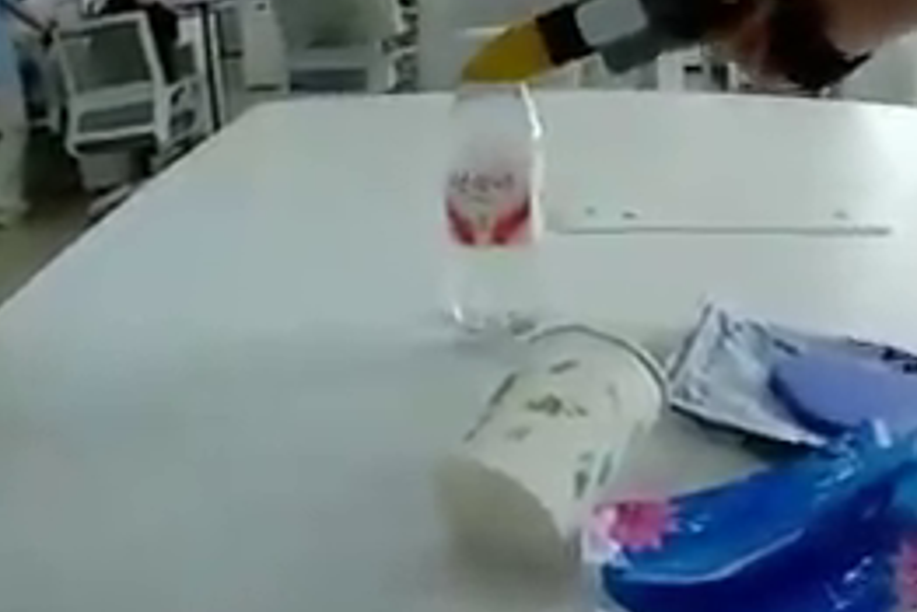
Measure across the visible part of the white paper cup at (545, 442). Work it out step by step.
Physical size: about 5.3 cm
Edge pixels: (485, 406), (608, 481)
Size in pixels = sqrt((608 - 485)^2 + (481 - 406)^2) = 144 px
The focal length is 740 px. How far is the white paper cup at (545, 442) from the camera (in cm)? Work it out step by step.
Depth = focal length * physical size / size in pixels = 740 * 5.3 / 144 = 27.2 cm
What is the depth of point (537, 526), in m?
0.255
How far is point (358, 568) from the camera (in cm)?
27.6
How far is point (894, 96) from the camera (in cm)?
320.8
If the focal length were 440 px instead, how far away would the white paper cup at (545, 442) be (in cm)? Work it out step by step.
Depth = focal length * physical size / size in pixels = 440 * 5.3 / 144 = 16.2 cm
